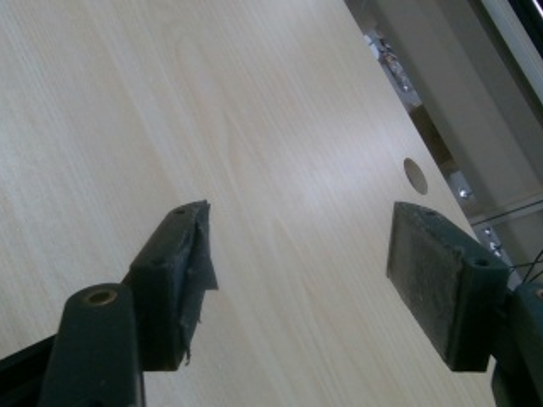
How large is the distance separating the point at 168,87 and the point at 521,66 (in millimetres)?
918

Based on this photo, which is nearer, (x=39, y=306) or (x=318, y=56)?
(x=39, y=306)

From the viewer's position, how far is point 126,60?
0.773ft

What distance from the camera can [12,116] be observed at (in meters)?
0.18

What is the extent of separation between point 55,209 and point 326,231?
0.20 m

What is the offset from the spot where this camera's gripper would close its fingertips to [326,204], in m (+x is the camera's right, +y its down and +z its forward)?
(0.040, -0.006, 0.207)

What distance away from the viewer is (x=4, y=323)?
5.71 inches

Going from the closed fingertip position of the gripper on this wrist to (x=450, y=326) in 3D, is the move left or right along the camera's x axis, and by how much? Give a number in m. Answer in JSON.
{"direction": "right", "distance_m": 0.029}

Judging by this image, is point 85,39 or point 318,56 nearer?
point 85,39

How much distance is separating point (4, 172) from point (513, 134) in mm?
2007

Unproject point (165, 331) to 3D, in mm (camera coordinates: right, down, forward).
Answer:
(-21, 25, 72)

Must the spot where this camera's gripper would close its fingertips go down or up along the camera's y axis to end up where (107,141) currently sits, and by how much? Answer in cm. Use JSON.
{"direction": "up", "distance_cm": 4.1}

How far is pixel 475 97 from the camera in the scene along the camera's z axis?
1.78m

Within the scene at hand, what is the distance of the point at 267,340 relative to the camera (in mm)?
225

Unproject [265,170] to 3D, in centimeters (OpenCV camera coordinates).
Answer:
(-0.4, -2.5, 28.3)

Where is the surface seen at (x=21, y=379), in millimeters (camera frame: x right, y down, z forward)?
(-41, 29, 60)

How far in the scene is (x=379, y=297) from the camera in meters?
0.32

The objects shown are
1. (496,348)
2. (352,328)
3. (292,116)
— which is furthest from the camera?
(292,116)

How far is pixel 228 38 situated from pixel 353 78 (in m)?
0.20

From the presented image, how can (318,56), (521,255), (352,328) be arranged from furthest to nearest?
(521,255) → (318,56) → (352,328)

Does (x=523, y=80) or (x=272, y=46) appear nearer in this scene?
(x=272, y=46)

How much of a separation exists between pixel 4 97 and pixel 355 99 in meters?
0.35

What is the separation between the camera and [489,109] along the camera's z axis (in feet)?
5.76

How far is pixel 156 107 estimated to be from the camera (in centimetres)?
23.7

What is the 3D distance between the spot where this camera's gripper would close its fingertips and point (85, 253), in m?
0.12

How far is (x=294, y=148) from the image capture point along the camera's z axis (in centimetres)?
31.9

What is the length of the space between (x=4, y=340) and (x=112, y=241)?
61 mm
